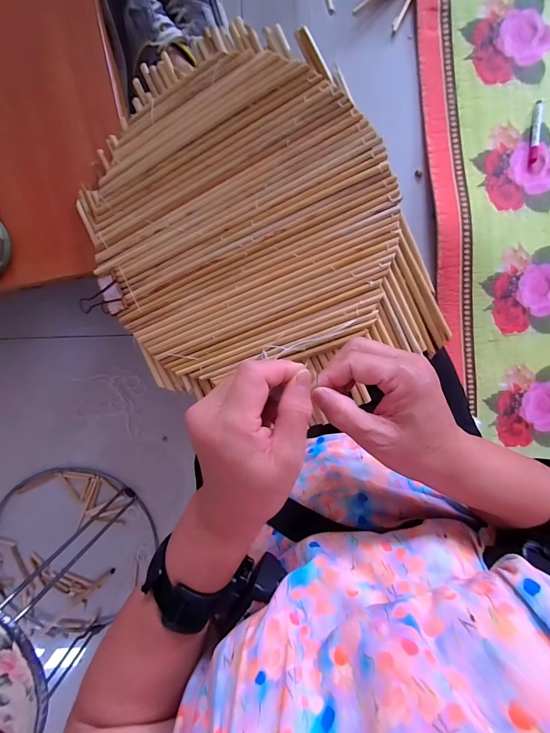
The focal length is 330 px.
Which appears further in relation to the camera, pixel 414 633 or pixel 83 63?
pixel 83 63

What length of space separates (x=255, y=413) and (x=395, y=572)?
156 mm

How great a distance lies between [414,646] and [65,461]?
0.718m

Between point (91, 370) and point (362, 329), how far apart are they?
0.577m

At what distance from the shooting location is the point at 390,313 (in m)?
0.363

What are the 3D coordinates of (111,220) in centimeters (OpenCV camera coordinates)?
(-19.6, -17.6, 40.2)

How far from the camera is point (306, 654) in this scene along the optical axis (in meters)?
0.203

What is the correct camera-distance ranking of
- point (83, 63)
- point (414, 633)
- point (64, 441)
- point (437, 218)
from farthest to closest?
point (64, 441), point (437, 218), point (83, 63), point (414, 633)

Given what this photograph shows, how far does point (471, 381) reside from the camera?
0.659 m

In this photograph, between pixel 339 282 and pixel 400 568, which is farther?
pixel 339 282

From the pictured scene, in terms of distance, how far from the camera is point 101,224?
407mm

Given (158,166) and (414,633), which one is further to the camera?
(158,166)

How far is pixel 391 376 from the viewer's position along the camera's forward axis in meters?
0.217

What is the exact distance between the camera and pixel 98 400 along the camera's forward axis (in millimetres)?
688

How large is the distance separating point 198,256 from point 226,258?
0.034 m

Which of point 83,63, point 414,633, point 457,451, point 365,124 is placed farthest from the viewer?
point 83,63

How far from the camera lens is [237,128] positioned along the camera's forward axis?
0.351 m

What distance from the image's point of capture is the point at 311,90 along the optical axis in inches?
13.05

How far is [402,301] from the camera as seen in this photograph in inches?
14.18

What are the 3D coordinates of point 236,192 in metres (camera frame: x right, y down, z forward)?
(-0.042, -0.190, 0.364)

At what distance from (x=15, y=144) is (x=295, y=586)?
0.581m

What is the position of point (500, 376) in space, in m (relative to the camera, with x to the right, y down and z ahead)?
(0.444, 0.020, 0.657)

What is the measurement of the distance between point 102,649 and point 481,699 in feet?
0.874
